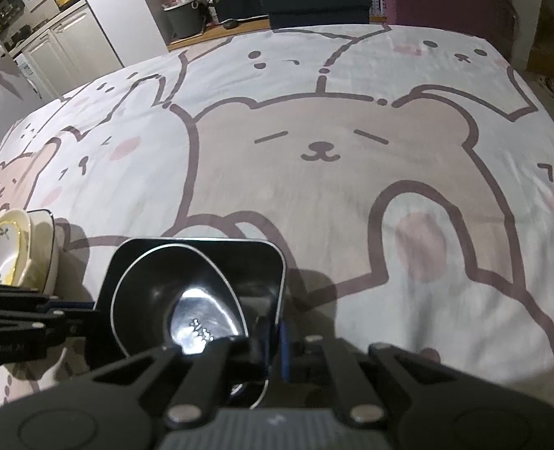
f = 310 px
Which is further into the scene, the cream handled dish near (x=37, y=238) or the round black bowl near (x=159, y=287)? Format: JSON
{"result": "cream handled dish"}

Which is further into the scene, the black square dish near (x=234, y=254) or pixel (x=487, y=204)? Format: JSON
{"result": "pixel (x=487, y=204)"}

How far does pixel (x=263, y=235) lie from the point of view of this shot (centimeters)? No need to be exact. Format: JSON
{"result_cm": 25}

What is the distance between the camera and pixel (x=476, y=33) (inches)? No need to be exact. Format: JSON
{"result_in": 51}

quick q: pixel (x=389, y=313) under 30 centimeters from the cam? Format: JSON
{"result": true}

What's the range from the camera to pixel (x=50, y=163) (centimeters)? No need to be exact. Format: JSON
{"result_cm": 42}

